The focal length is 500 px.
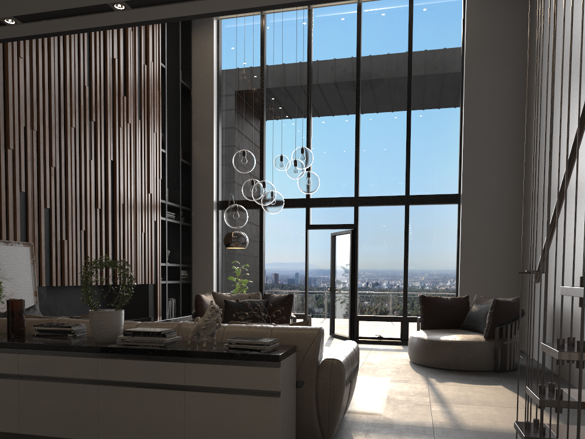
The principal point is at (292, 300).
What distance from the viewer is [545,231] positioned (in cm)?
661

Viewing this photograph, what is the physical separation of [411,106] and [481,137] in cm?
128

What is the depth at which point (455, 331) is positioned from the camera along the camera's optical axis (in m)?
6.82

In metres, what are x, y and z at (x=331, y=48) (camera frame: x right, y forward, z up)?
(0.68, 8.71, 4.40)

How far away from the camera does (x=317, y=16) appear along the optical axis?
8744 mm

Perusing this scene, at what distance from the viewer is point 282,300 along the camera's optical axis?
23.5 ft

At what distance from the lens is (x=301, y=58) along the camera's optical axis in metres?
8.84

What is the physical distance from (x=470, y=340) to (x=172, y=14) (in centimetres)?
476

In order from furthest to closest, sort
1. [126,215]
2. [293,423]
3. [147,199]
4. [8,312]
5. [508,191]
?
1. [508,191]
2. [147,199]
3. [126,215]
4. [8,312]
5. [293,423]

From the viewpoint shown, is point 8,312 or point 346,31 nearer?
point 8,312

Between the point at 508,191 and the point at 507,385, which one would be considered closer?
the point at 507,385

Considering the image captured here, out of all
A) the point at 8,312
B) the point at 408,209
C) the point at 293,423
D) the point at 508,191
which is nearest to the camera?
the point at 293,423

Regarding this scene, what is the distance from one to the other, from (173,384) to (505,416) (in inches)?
108

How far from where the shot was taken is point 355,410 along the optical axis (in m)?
4.20

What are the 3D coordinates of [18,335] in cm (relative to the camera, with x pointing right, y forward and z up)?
(-185, 337, -23)

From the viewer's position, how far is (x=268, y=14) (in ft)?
29.4

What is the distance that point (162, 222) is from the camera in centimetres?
824

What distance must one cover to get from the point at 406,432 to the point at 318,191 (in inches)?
235

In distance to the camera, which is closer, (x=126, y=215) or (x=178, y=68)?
(x=126, y=215)

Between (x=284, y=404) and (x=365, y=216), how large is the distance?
6313 mm

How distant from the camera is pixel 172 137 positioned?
868 cm

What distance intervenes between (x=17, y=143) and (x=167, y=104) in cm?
423

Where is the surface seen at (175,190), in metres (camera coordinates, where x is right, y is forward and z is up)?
(-2.04, 8.72, 1.93)
